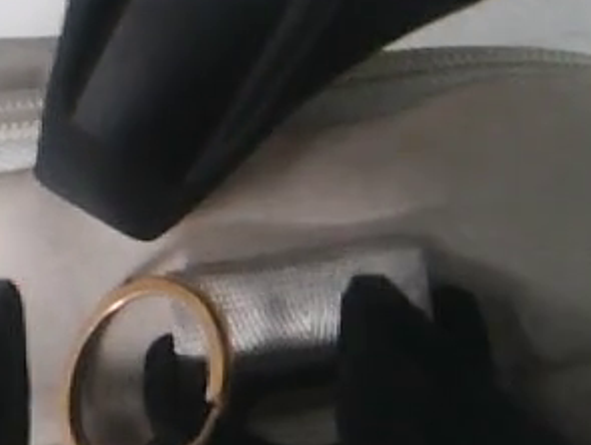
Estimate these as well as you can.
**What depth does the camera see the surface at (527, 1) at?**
approximately 332mm

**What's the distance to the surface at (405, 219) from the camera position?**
approximately 136mm

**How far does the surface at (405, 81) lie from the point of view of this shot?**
approximately 145mm

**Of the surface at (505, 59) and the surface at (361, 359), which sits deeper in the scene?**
the surface at (505, 59)

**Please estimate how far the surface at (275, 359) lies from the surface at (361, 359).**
approximately 19mm

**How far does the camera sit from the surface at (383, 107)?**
approximately 144mm

